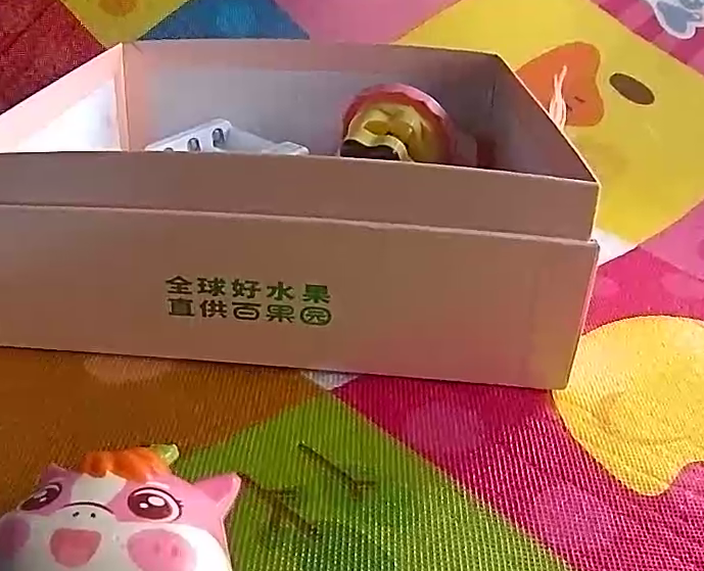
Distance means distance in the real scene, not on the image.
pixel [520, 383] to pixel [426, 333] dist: 3.5 centimetres
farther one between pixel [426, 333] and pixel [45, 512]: pixel [426, 333]
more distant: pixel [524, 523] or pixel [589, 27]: pixel [589, 27]
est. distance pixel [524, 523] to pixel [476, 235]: 7.9 centimetres
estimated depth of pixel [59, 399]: 21.5 centimetres
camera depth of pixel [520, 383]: 23.4 centimetres
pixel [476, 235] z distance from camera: 21.1 centimetres
